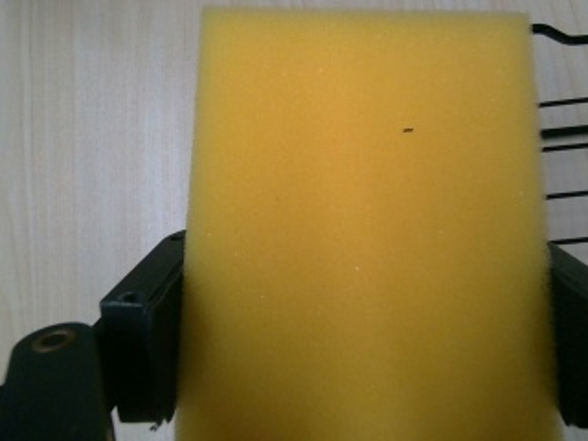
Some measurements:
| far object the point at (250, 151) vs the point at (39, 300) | point at (39, 300) |
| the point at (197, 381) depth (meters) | 0.071 |
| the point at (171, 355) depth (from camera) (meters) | 0.071 |
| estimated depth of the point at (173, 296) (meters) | 0.071 |
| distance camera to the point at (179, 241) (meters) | 0.087 |
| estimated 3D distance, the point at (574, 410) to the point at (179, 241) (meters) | 0.081 |
